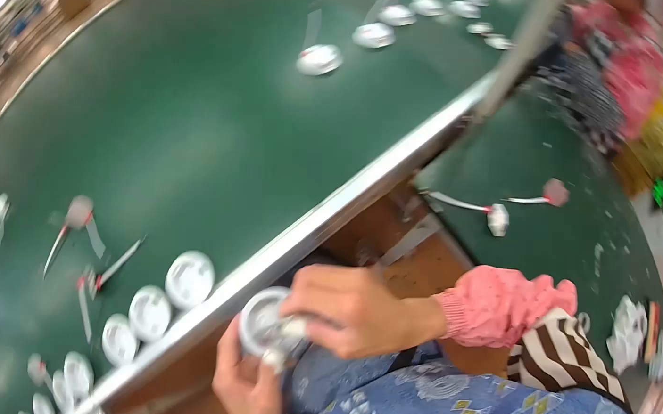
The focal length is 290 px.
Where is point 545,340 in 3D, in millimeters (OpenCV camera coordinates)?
(235, 130, 221)

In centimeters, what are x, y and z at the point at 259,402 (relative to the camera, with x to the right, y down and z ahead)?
(-6.8, 19.3, 23.4)

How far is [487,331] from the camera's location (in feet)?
0.86

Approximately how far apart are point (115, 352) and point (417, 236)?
0.66 meters

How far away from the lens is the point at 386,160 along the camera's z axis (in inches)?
17.15

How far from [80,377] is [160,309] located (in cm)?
24.1

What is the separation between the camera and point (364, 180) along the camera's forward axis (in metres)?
0.42

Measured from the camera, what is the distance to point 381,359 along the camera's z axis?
1.298 feet

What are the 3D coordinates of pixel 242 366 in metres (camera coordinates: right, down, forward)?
(-0.099, 0.182, 0.284)

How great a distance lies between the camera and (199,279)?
14.30 inches

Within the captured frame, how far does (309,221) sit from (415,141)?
0.22m

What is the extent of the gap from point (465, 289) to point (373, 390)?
16.4 cm

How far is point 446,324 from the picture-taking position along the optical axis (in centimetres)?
26.3

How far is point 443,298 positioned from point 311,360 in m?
0.27

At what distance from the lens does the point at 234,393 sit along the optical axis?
23.5 centimetres

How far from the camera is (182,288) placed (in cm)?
37.3

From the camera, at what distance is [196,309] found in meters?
0.36

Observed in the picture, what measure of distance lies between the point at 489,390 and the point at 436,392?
0.06 m
